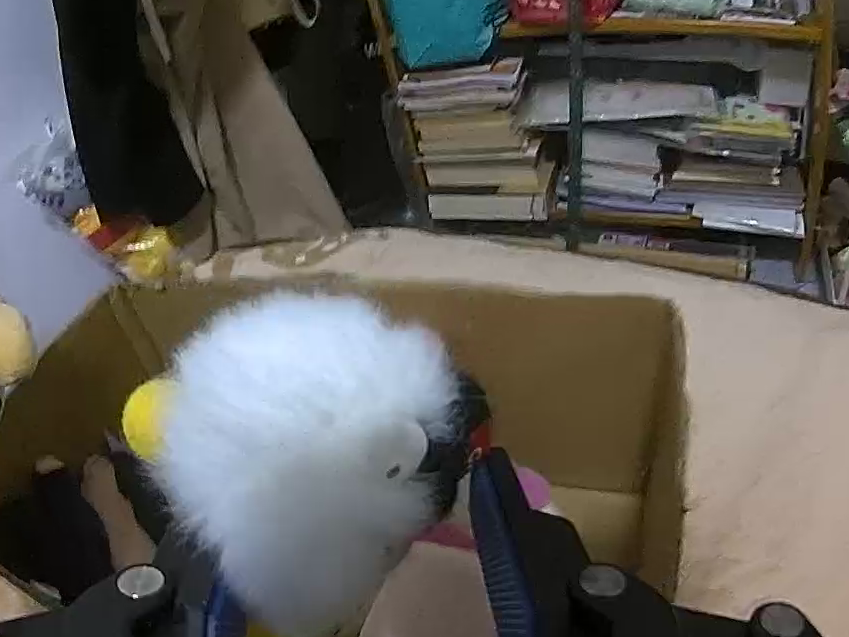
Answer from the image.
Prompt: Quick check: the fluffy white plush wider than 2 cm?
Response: yes

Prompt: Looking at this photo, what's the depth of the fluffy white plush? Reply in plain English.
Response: Somewhere near 8.3 cm.

